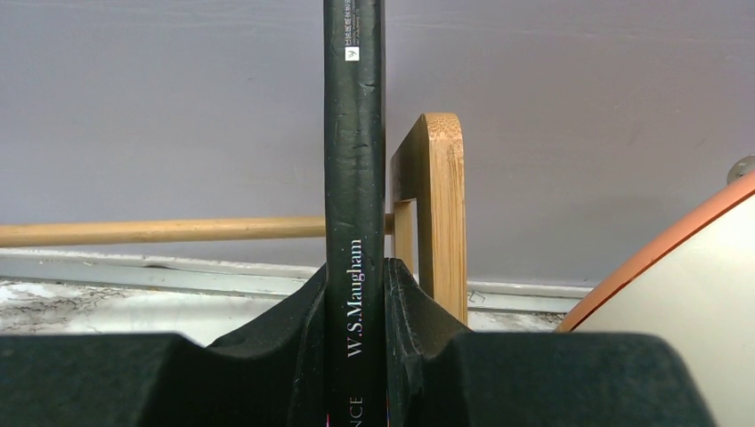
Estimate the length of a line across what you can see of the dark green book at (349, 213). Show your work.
True size ≈ 1.7 cm
Endpoints: (326, 213), (384, 213)
Apparent size = 384 - 326 = 58 px
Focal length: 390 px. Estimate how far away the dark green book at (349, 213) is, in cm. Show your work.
Depth = focal length * true size / apparent size = 390 * 1.7 / 58 = 11.4 cm
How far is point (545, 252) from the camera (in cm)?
34.6
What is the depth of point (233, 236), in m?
0.251
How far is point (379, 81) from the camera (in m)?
0.110
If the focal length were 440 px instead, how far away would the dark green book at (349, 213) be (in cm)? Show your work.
Depth = focal length * true size / apparent size = 440 * 1.7 / 58 = 12.9 cm
